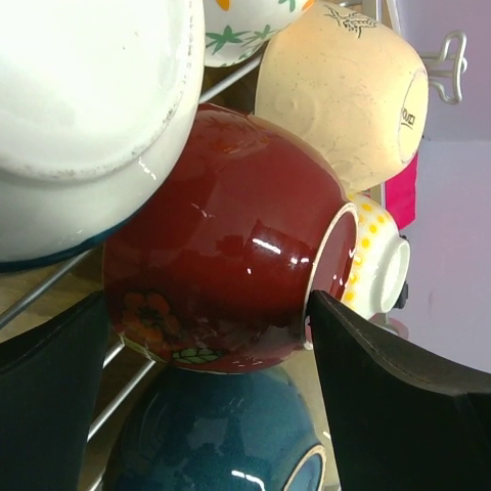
> Quick check: fingertips to the yellow-dotted bowl seen at column 376, row 261, along the approach axis, how far? Tell me briefly.
Something like 8.0 centimetres.
> What's the remaining forward stroke to the cream bowl seen at column 346, row 92? Tell me briefly.
About 9.5 centimetres.
> Relative to the fingertips, is the red bowl seen at column 214, row 235 or the teal-blue bowl seen at column 214, row 431 nearer? Tell me briefly.
Should be the red bowl.
